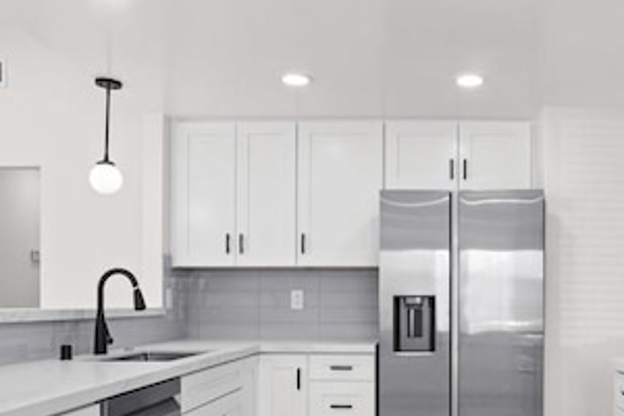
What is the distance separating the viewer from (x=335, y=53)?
312cm

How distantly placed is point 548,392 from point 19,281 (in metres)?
4.20

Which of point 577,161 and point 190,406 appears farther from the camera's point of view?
point 577,161

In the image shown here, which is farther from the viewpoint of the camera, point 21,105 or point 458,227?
point 21,105

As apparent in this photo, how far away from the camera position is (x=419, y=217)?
144 inches

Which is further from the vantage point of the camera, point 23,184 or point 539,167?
point 23,184

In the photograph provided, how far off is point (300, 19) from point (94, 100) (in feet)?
8.26

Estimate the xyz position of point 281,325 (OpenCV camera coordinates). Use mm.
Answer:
(-189, 801, 4430)

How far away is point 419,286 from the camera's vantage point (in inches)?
142

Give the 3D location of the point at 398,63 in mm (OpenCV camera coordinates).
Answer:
(428, -683, 3173)

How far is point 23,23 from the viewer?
3.07 meters

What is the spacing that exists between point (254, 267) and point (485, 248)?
1534 mm

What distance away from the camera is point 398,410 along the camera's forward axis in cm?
353

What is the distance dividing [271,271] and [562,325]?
77.9 inches

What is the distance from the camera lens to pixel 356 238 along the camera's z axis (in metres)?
4.10

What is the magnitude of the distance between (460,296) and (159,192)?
1.97 meters

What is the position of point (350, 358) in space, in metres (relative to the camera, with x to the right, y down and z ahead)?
(0.23, 0.89, 3.74)

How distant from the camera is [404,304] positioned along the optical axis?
11.9 feet

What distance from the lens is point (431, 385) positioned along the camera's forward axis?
3499mm

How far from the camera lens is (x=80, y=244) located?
4.80m

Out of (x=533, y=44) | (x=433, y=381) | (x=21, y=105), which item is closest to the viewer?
(x=533, y=44)

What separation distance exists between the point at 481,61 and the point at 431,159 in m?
1.03

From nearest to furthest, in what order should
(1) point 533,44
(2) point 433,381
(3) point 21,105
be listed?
(1) point 533,44
(2) point 433,381
(3) point 21,105
